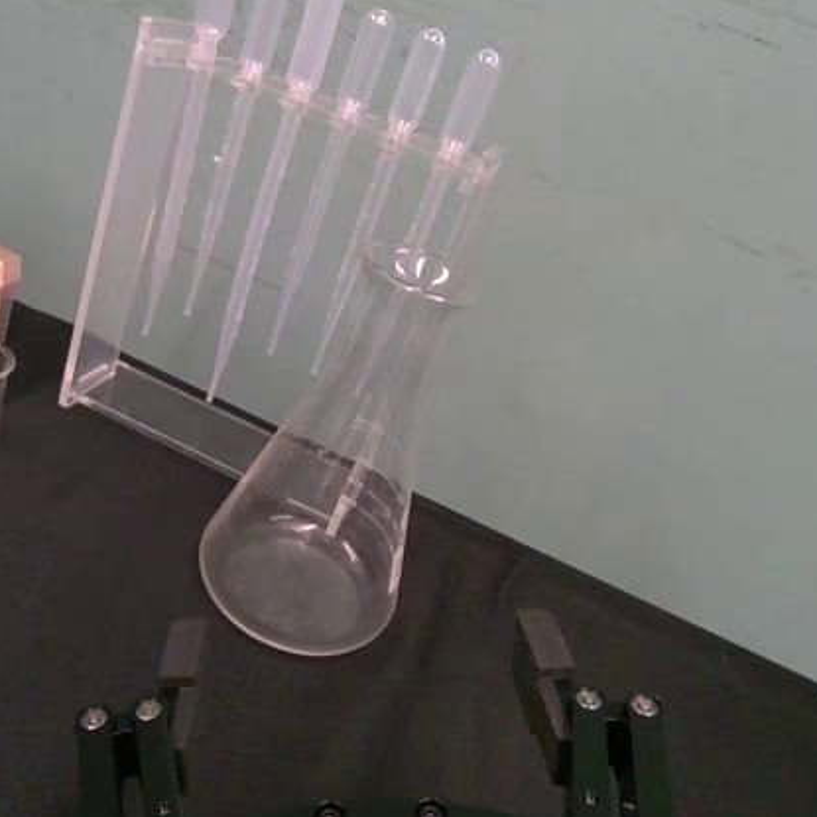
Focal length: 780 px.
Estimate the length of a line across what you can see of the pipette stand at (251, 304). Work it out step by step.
Actual span: about 18.2 cm
Edges: (202, 459), (320, 93)
Apparent span = sqrt((320 - 202)^2 + (459 - 93)^2) = 385 px
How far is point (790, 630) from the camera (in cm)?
63.6
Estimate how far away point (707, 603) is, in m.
0.651
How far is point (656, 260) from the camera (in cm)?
58.1
